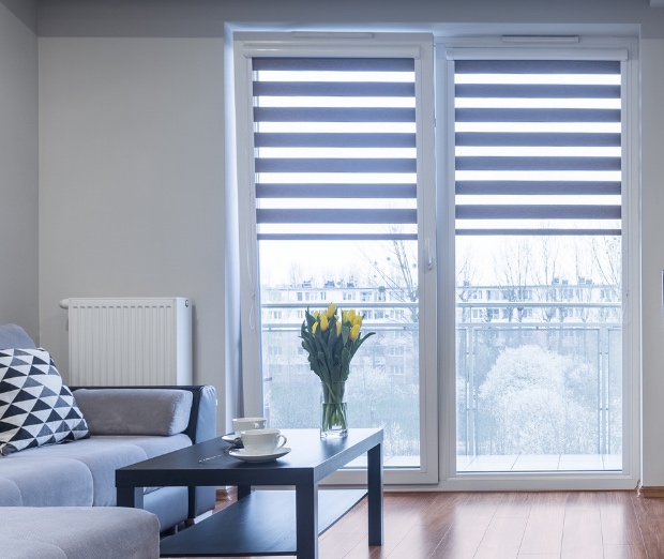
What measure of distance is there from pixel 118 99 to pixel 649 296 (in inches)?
114

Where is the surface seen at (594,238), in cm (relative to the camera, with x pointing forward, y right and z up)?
(484, 138, 22)

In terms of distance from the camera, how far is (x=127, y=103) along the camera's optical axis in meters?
4.75

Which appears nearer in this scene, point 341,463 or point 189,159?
point 341,463

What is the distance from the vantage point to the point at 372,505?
3.57m

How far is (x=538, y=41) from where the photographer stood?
483 centimetres

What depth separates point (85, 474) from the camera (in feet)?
9.97

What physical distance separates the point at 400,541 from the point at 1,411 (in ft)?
5.25

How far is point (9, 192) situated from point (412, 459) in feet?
7.95

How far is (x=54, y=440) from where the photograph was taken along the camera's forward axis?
3.46 m

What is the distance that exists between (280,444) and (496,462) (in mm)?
2247

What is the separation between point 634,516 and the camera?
13.5 ft

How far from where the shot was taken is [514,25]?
4.74m

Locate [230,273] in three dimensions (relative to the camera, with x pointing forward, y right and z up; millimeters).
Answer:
(4785, -525, 31)

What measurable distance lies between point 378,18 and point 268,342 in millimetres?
1776

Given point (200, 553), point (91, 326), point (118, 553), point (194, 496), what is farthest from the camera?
point (91, 326)

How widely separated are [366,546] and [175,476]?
1.25m

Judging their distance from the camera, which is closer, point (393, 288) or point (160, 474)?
point (160, 474)

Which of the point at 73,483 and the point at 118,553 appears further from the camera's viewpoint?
the point at 73,483

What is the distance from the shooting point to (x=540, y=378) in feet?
15.8

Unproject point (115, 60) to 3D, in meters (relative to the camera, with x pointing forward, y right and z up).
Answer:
(4.75, -1.12, 1.13)

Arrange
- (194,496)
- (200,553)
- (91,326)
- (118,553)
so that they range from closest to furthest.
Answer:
(118,553) < (200,553) < (194,496) < (91,326)

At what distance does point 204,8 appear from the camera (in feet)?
15.6
